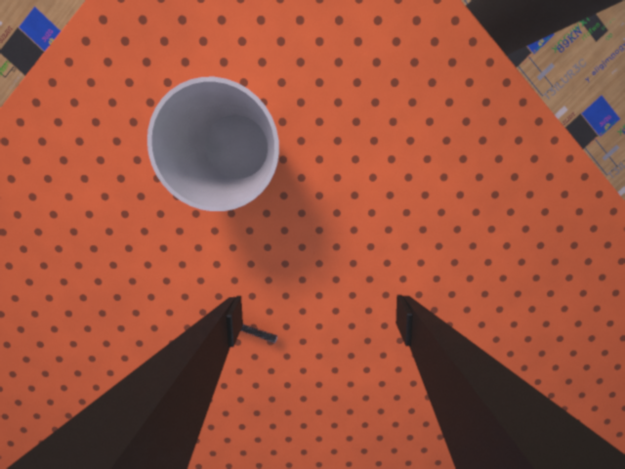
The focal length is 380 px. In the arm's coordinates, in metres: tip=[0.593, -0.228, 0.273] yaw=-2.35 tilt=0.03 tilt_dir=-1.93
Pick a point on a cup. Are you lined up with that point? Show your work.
Cup: pixel (213, 144)
Spot straight below the gripper: (311, 215)
Offset right in the image ≈ -0.089 m
Offset up in the image ≈ 0.069 m
Image right, in the arm's axes = (cos(yaw), sin(yaw)) = (cos(-2.35), sin(-2.35)) = (-0.703, -0.711)
Image up, in the arm's axes = (-sin(yaw), cos(yaw)) = (0.711, -0.703)
Move = offset right · image right + offset up · image up = -0.089 · (-0.703, -0.711) + 0.069 · (0.711, -0.703) = (0.112, 0.015) m
Goal = tip + move = (0.593, -0.228) + (0.112, 0.015) = (0.705, -0.213) m
Length of the move = √(0.112² + 0.015²) = 0.113 m
Lined up (within 0.02 m)? 0.113 ≥ 0.02, so no
